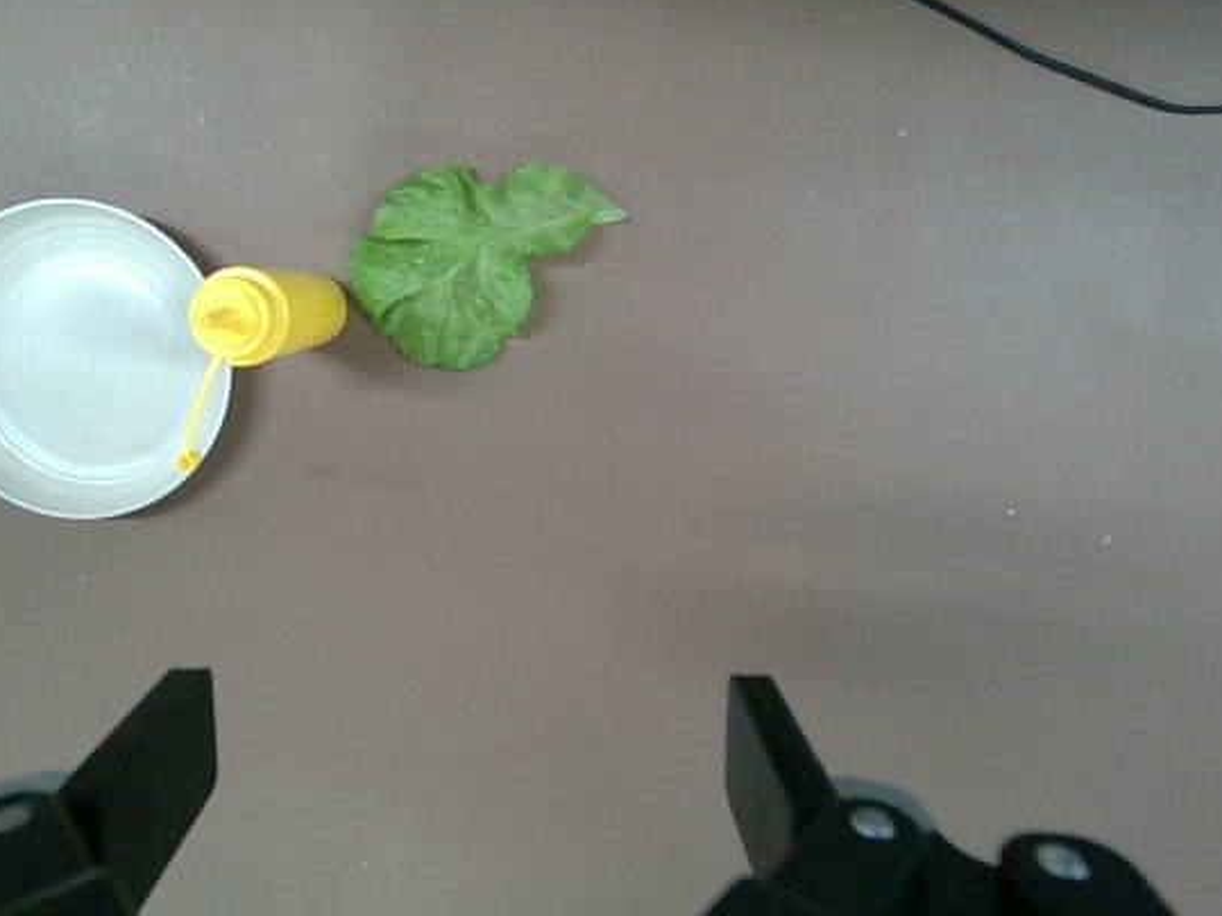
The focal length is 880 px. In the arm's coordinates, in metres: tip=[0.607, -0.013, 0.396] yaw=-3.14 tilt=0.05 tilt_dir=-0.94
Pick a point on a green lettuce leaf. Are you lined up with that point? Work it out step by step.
Green lettuce leaf: pixel (465, 259)
Spot straight below the gripper: (532, 421)
Offset right in the image ≈ -0.039 m
Offset up in the image ≈ 0.102 m
Image right, in the arm's axes = (cos(yaw), sin(yaw)) = (cos(-3.14), sin(-3.14)) = (-1.000, -0.002)
Image up, in the arm's axes = (-sin(yaw), cos(yaw)) = (0.002, -1.000)
Move = offset right · image right + offset up · image up = -0.039 · (-1.000, -0.002) + 0.102 · (0.002, -1.000) = (0.039, -0.102) m
Goal = tip + move = (0.607, -0.013) + (0.039, -0.102) = (0.646, -0.115) m
Distance to move = √(0.039² + (-0.102)²) = 0.109 m
Lined up (within 0.02 m)? 0.109 ≥ 0.02, so no
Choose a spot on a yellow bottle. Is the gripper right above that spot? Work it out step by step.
Yellow bottle: pixel (257, 314)
Spot straight below the gripper: (532, 421)
Offset right in the image ≈ -0.123 m
Offset up in the image ≈ 0.070 m
Image right, in the arm's axes = (cos(yaw), sin(yaw)) = (cos(-3.14), sin(-3.14)) = (-1.000, -0.002)
Image up, in the arm's axes = (-sin(yaw), cos(yaw)) = (0.002, -1.000)
Move = offset right · image right + offset up · image up = -0.123 · (-1.000, -0.002) + 0.070 · (0.002, -1.000) = (0.123, -0.070) m
Goal = tip + move = (0.607, -0.013) + (0.123, -0.070) = (0.730, -0.083) m
Distance to move = √(0.123² + (-0.070)²) = 0.142 m
Lined up (within 0.02 m)? 0.142 ≥ 0.02, so no
